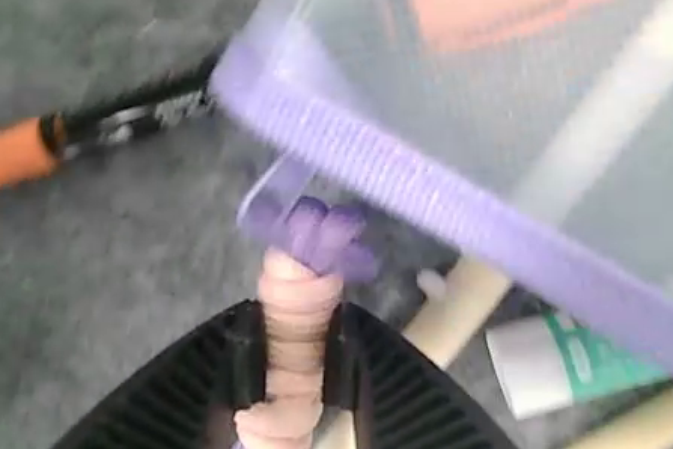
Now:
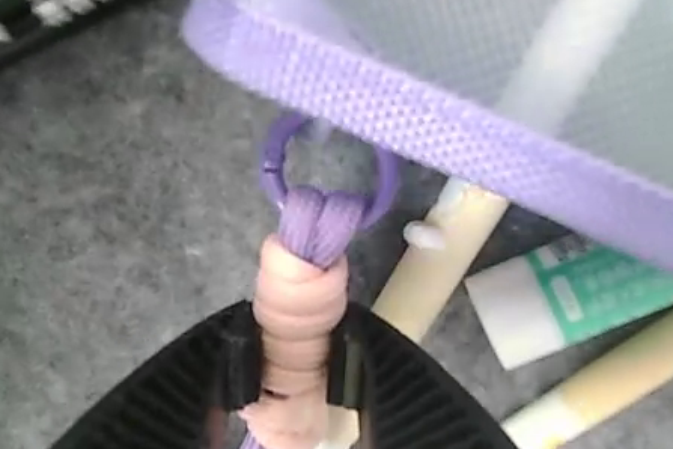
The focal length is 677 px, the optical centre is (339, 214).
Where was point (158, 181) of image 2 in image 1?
[222, 245]
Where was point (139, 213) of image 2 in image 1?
[201, 272]
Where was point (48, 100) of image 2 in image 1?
[132, 168]
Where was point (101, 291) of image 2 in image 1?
[157, 338]
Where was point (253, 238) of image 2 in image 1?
hidden
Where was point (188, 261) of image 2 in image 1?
hidden
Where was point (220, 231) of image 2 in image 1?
hidden
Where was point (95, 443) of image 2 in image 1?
on the gripper
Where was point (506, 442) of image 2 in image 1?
on the gripper
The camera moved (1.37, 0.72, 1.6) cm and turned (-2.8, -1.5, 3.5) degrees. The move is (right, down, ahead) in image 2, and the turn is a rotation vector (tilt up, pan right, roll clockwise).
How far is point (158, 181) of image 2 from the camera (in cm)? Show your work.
Match in image 1: (222, 245)
Lens distortion: small
With the camera's turn undone = (222, 245) rotated by (2.8, 1.5, -3.5) degrees = (241, 218)
Disparity in x = 241 - 158 = 83 px
Pixels from centre = 241 - 339 = -98 px
Depth = (focal length · move right - pixels from centre · move ahead) / disparity = (677 · 1.37 - (-98) · 1.6) / 83 = (927.49 - (-156.8)) / 83 = 1084.29 / 83 = 13.1 cm
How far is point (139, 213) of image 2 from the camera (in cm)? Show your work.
Match in image 1: (201, 272)
Lens distortion: small
With the camera's turn undone = (201, 272) rotated by (2.8, 1.5, -3.5) degrees = (223, 246)
Disparity in x = 223 - 139 = 84 px
Pixels from centre = 223 - 339 = -116 px
Depth = (focal length · move right - pixels from centre · move ahead) / disparity = (677 · 1.37 - (-116) · 1.6) / 84 = (927.49 - (-185.6)) / 84 = 1113.09 / 84 = 13.3 cm
